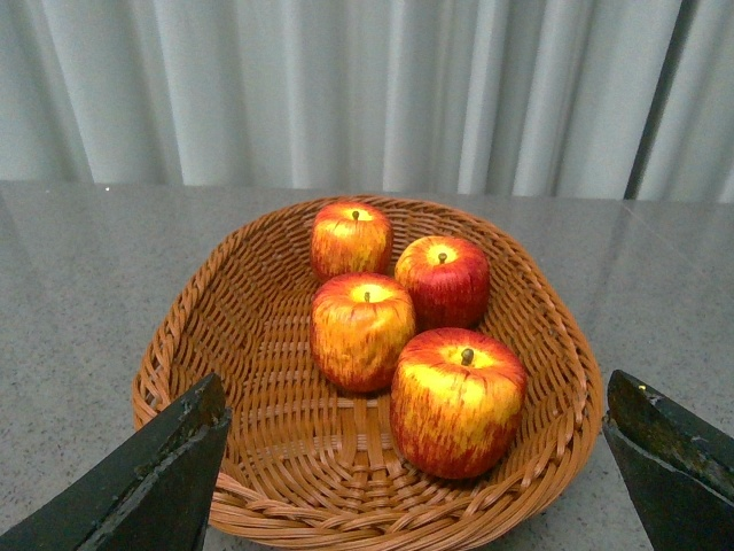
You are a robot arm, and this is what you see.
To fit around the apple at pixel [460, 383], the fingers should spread 0.062 m.
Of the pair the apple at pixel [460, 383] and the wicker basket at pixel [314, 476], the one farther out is the wicker basket.
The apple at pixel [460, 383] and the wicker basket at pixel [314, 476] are 0.094 m apart.
